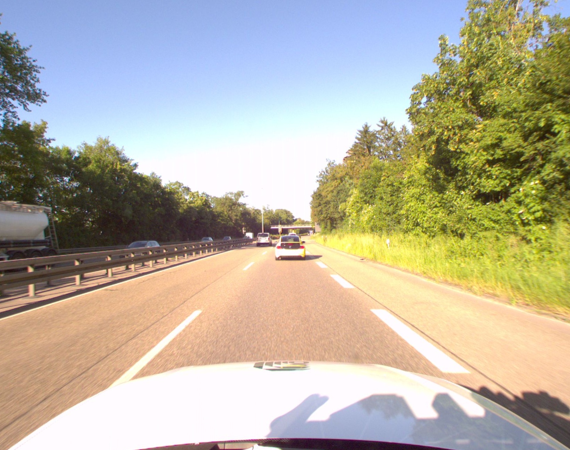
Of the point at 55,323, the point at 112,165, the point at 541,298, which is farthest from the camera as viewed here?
the point at 112,165

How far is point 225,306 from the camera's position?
23.2ft

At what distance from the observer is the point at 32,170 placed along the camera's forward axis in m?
30.1

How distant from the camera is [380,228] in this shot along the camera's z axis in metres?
29.3

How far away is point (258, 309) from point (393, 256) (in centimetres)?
975

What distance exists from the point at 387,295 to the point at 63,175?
4002 centimetres

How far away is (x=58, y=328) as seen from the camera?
5.53 meters

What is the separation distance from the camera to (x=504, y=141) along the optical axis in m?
11.9

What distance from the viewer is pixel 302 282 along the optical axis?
1067 cm

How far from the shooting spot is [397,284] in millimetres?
10099

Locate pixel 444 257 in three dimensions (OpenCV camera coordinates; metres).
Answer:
(5.66, 1.15, 12.23)

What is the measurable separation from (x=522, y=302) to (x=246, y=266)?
36.8 ft

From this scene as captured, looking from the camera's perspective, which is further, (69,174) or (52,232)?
(69,174)

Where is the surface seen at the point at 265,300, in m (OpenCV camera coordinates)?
(-0.48, 1.74, 7.88)

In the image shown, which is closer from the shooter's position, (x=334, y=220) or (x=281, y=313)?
(x=281, y=313)

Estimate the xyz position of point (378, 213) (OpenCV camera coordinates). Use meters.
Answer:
(7.78, -0.91, 28.65)

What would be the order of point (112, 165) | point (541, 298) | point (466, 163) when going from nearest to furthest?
point (541, 298) → point (466, 163) → point (112, 165)

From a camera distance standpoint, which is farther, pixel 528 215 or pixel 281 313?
pixel 528 215

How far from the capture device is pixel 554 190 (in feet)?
34.5

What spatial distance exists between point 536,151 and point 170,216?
58645 millimetres

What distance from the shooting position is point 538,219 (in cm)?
1123

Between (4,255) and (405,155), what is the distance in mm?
25954

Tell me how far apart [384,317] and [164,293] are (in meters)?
5.64
